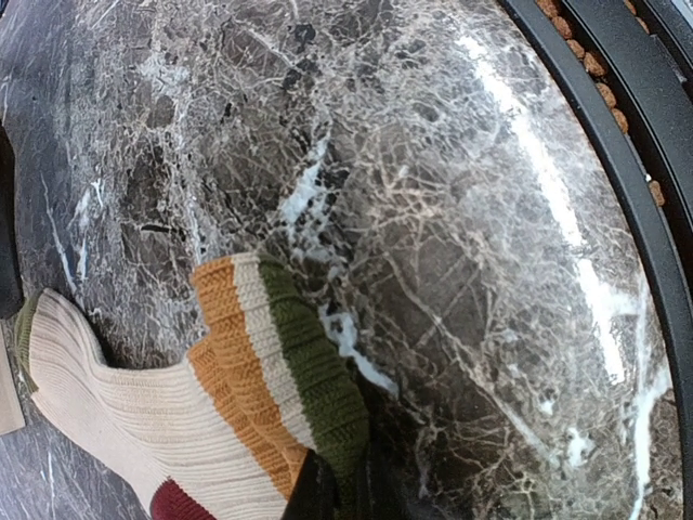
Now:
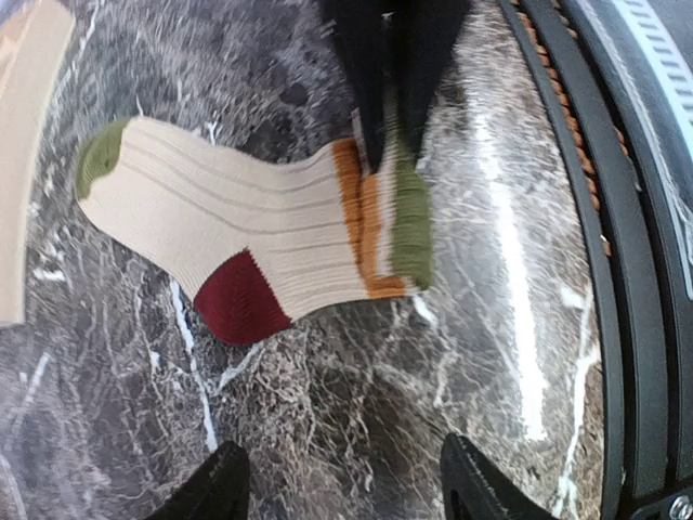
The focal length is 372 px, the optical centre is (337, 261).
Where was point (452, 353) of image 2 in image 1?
[429, 428]
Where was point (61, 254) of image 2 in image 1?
hidden
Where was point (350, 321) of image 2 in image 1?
hidden
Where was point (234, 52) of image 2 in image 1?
[104, 86]
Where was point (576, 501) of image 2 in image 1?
out of view
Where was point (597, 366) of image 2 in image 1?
[667, 397]
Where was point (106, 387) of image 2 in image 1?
[98, 483]
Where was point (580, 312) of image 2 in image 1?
[633, 321]
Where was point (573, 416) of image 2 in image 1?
[634, 475]
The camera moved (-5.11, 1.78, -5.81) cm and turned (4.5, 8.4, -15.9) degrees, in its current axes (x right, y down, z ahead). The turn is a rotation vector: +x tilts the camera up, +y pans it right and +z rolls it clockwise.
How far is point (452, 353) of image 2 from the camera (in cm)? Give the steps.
Match in image 1: (429, 428)
Lens distortion: too large to triangulate
Depth by eye: about 14.9 cm
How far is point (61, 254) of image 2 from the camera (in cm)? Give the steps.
Match in image 1: hidden, so can't triangulate
Depth by eye: about 20.3 cm
